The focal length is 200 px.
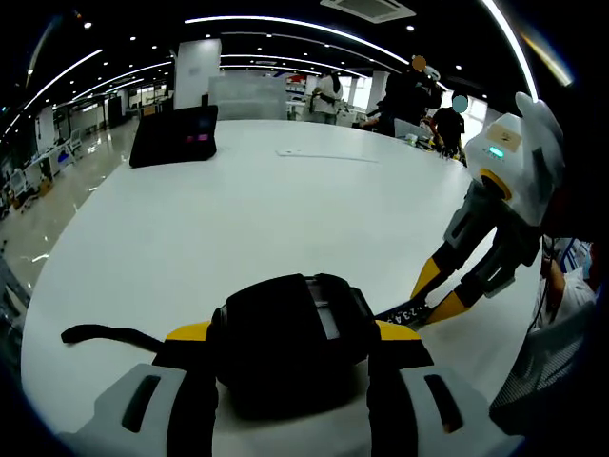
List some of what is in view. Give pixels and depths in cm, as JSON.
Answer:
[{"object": "black tape measure case", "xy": [284, 324], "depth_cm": 7.9}]

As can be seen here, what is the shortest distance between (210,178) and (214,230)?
156 millimetres

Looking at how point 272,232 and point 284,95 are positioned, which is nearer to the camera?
point 272,232

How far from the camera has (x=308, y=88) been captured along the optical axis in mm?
4879

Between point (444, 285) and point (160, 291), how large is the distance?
320mm

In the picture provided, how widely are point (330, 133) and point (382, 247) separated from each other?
2.357 feet

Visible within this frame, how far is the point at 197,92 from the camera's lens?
3.299 meters

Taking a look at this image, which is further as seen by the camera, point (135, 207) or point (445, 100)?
point (445, 100)

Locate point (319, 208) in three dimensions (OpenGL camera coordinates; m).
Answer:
(0.028, 0.033, -0.295)

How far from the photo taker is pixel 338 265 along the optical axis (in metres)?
0.213

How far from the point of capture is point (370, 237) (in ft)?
0.846

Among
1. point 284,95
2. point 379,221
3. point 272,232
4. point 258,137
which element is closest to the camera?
point 272,232

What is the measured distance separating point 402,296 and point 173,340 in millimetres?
205

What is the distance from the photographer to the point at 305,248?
0.225 meters

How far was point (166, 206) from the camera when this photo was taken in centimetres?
25.3

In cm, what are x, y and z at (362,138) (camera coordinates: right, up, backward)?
(29.2, 44.0, -85.0)

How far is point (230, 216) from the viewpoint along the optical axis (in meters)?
0.254

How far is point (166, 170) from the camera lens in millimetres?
347
